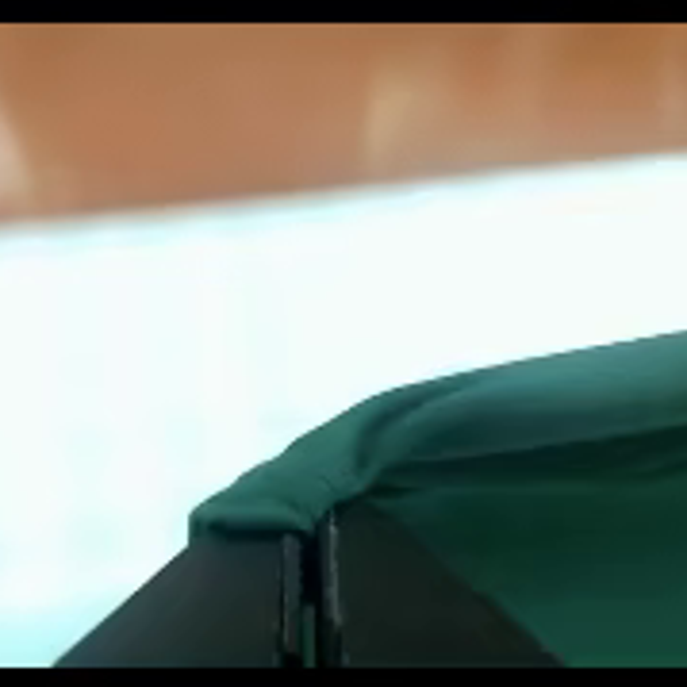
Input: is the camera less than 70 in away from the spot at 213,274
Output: Yep
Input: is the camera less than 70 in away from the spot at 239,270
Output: Yep
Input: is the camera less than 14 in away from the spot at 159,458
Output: Nope
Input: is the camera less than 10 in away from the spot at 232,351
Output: Nope
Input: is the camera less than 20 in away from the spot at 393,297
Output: Nope
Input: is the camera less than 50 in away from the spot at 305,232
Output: Yep
